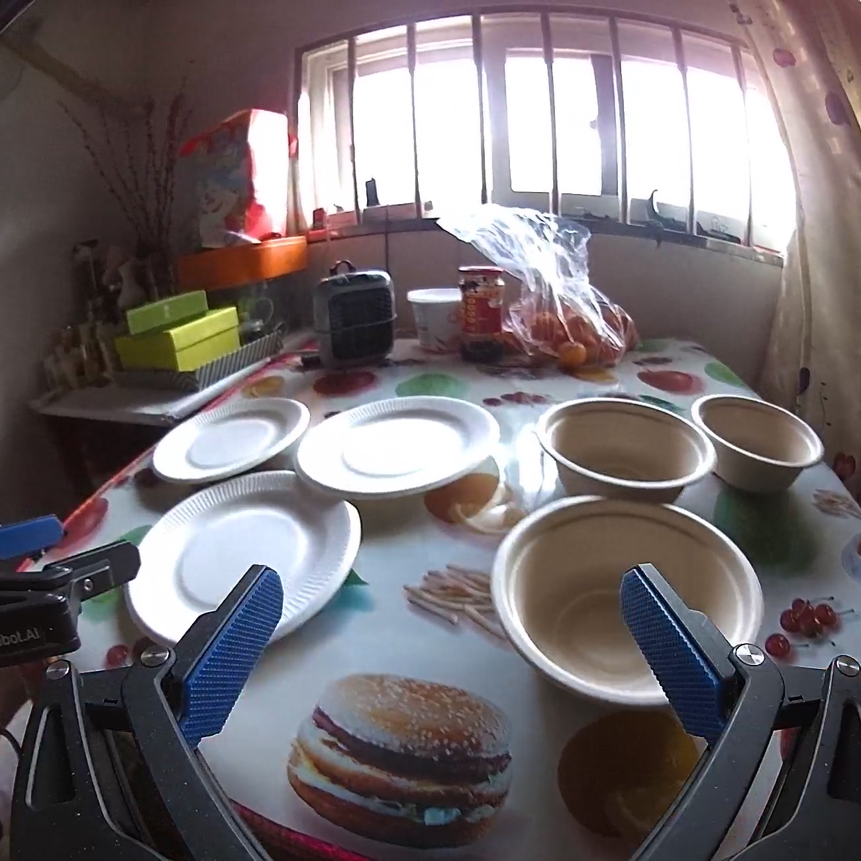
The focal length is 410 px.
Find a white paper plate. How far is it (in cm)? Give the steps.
Position in the image: (400, 446)
Opposite edges: (296, 465), (498, 429)
Apparent size = sqrt((498 - 296)^2 + (465 - 429)^2) = 205 px
Physical size: about 17.0 cm
Depth = focal length * physical size / apparent size = 410 * 17.0 / 205 = 34.0 cm
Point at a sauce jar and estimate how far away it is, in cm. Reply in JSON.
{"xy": [481, 282], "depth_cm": 51.7}
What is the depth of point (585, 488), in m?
0.240
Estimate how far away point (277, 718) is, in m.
0.149
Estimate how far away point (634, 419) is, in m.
0.311
